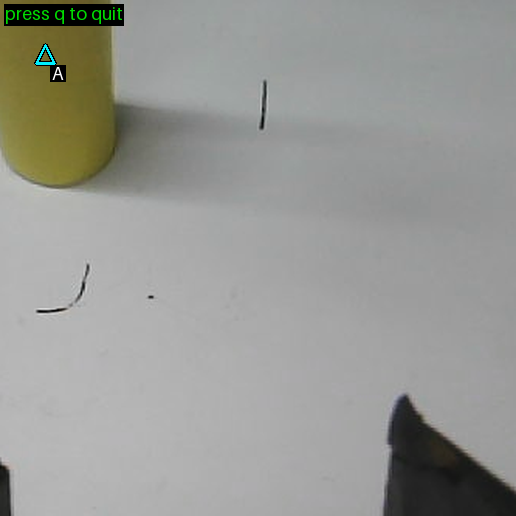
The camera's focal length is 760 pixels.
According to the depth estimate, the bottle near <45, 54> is 33.2 cm from the camera.
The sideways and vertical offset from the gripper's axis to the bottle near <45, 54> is 6.2 cm to the left and 4.5 cm up.
